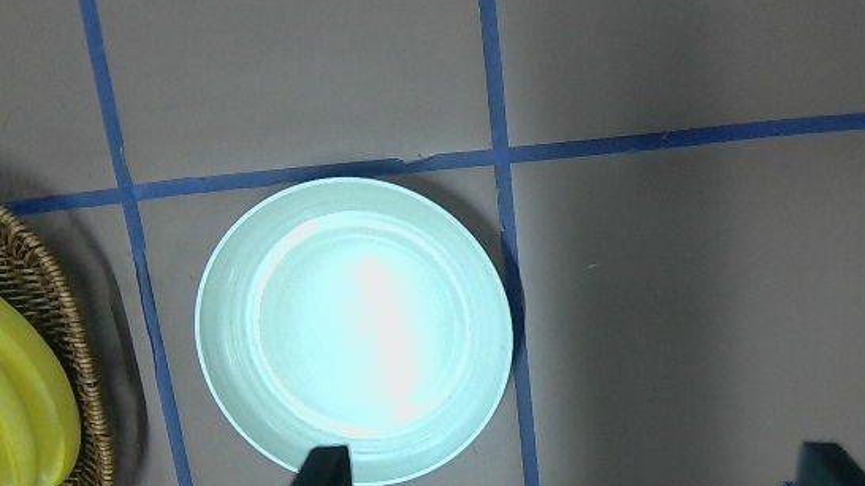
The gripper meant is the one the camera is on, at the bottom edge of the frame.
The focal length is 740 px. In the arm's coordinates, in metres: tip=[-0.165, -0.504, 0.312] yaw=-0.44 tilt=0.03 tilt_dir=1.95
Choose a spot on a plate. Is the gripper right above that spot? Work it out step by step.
Plate: at (354, 314)
Going straight down, the gripper lands at: (559, 256)
Error right in the picture ~ -0.130 m
Error up in the picture ~ -0.034 m
Picture right, in the arm's axes = (cos(yaw), sin(yaw)) = (cos(-0.44), sin(-0.44)) = (0.905, -0.426)
Picture up, in the arm's axes = (-sin(yaw), cos(yaw)) = (0.426, 0.905)
Move = error right * picture right + error up * picture up = -0.130 * (0.905, -0.426) + (-0.034) * (0.426, 0.905) = (-0.132, 0.025) m
Target = tip + move = (-0.165, -0.504) + (-0.132, 0.025) = (-0.297, -0.479) m
Distance to move = sqrt((-0.132)**2 + 0.025**2) = 0.134 m
Lined up (within 0.02 m)? 0.134 >= 0.02, so no
